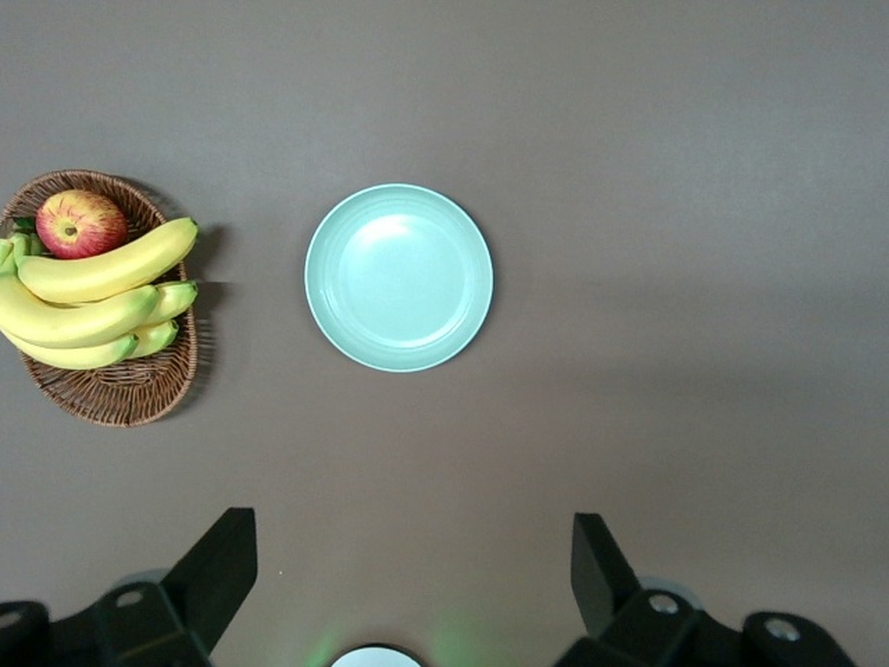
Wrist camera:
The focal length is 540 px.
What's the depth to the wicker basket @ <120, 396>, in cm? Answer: Looks like 61.8 cm.
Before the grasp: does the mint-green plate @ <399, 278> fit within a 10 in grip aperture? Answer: Yes.
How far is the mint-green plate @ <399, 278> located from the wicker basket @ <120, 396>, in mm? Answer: Somewhere around 354 mm.
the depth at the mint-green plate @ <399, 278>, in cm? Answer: 58.5 cm from the camera.
